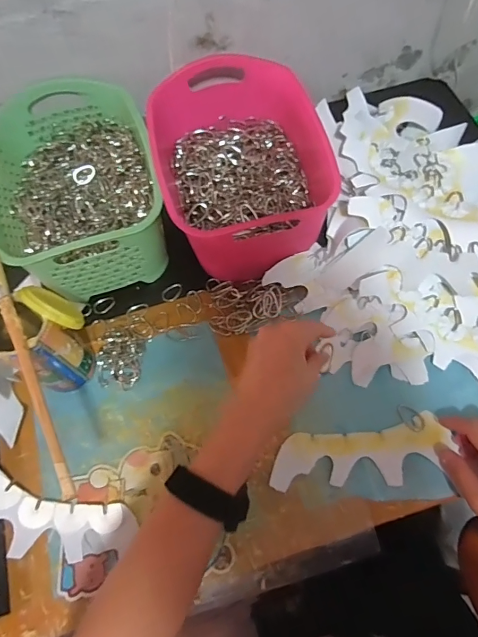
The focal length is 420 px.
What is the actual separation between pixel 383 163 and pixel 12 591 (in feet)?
2.127

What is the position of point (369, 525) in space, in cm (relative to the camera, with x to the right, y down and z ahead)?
(13.3, 21.0, 41.2)

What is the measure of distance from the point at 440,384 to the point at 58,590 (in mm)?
453

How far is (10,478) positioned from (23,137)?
438mm

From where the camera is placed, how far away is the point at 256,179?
0.590m

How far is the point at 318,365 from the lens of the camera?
0.413m

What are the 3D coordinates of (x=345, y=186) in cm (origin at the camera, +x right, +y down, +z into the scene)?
(14.3, -17.6, 56.4)

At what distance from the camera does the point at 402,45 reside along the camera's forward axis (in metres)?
0.659

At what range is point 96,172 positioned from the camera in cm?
58.8

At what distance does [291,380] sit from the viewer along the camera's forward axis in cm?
36.2

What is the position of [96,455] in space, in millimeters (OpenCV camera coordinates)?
(-156, 152, 468)

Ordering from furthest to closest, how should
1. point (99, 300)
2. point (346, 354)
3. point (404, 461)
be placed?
point (99, 300) > point (346, 354) > point (404, 461)

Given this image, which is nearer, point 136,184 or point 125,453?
point 125,453

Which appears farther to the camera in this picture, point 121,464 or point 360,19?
point 360,19

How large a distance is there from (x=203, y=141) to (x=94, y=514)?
492 mm

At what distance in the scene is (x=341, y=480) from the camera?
43.0 centimetres

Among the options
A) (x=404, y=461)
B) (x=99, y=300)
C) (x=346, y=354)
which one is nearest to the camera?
(x=404, y=461)

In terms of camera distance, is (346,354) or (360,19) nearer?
(346,354)

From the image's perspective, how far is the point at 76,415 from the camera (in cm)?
49.1

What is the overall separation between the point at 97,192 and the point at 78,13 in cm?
19.7

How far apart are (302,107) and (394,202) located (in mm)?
164

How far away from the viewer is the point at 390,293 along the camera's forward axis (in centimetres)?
48.2

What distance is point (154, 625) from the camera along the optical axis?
0.914ft
